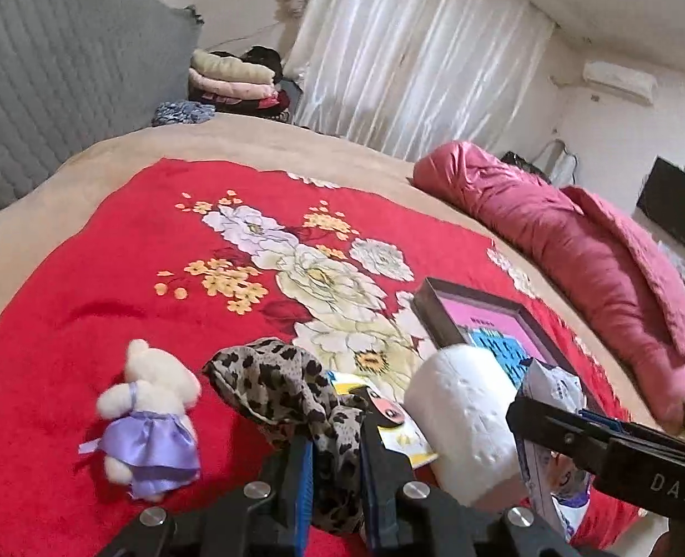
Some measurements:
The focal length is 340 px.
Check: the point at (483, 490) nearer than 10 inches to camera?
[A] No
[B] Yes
B
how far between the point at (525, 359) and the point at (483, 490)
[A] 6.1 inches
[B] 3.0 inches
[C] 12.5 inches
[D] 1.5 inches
C
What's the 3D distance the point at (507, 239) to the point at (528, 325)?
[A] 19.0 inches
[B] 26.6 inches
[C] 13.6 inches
B
